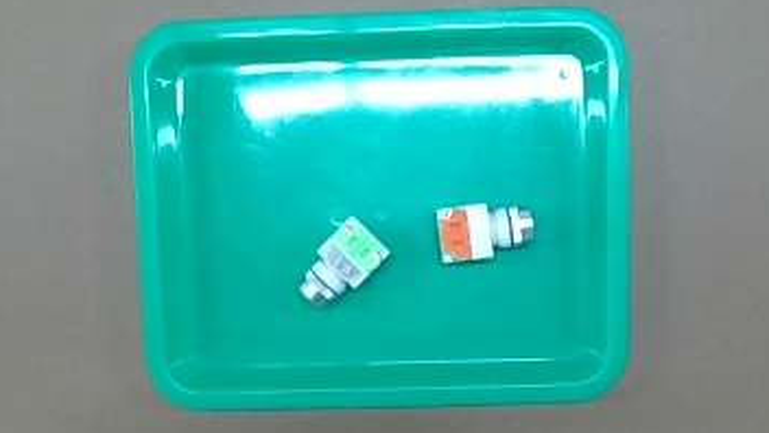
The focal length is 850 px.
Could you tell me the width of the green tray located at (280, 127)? About 32.9 cm
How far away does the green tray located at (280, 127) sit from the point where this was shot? About 59.1 cm
